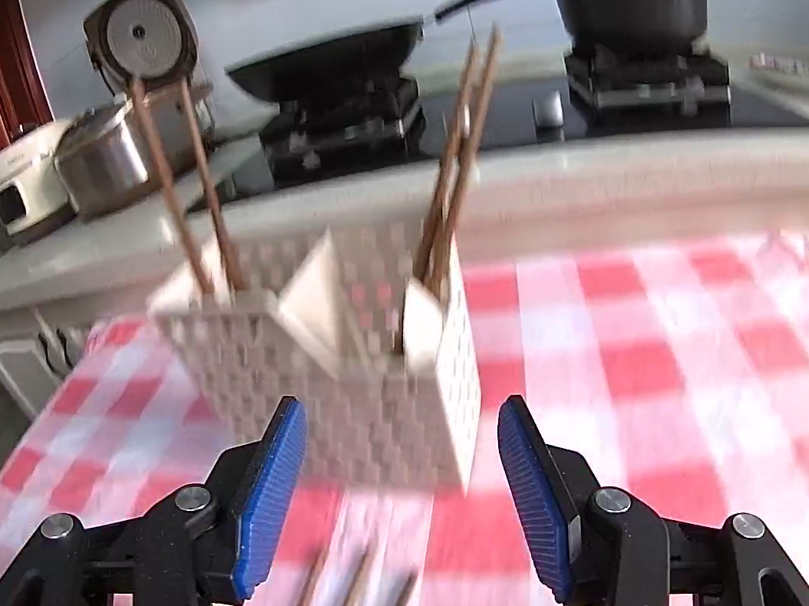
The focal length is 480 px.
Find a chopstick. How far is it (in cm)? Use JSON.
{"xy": [236, 276], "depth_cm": 28.0}
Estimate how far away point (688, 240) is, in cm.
40.4
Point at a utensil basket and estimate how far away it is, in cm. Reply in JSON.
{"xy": [385, 422], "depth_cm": 22.6}
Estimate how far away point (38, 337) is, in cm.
67.0
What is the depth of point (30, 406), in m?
0.835
